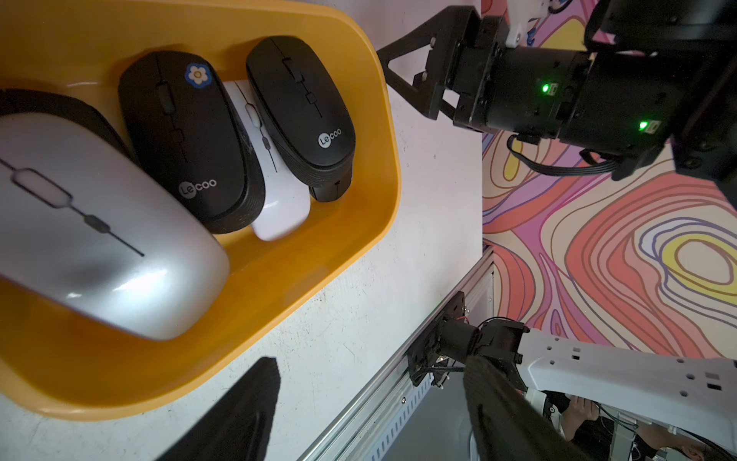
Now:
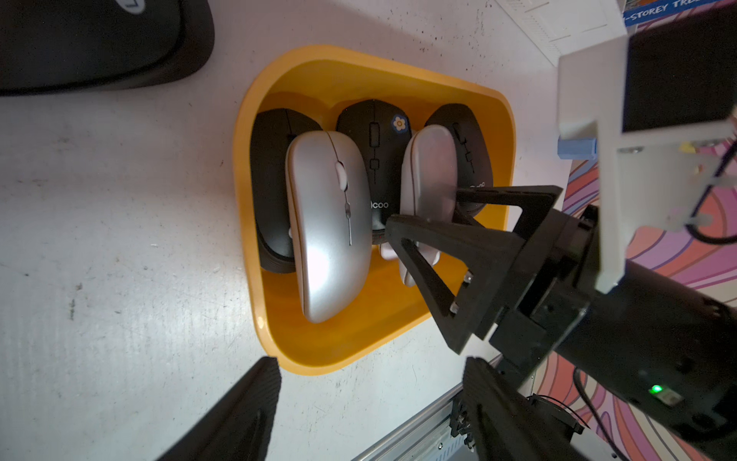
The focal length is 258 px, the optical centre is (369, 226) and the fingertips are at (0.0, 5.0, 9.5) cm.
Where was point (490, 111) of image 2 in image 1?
[329, 36]
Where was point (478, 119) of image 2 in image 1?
[315, 48]
